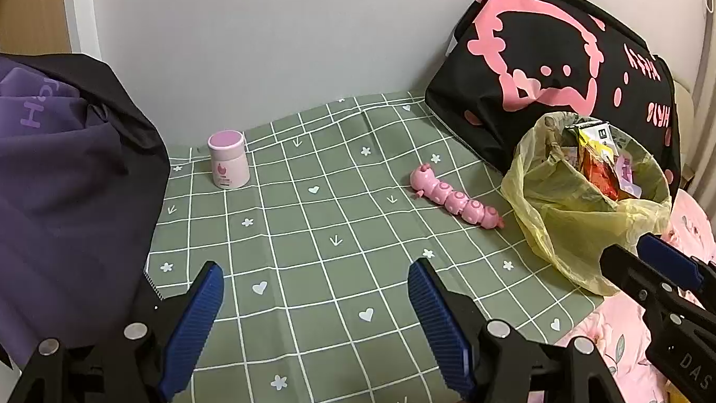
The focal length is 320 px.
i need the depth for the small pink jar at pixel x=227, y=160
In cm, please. Depth: 41.2 centimeters.
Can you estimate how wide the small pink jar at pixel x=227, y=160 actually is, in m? Best guess: 0.048 meters.
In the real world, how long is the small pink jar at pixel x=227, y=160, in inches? 3.2 inches.
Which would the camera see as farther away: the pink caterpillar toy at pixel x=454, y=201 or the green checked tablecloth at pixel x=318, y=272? The pink caterpillar toy, I'd say.
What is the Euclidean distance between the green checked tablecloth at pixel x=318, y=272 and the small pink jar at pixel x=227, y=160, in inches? Looks like 7.5 inches.
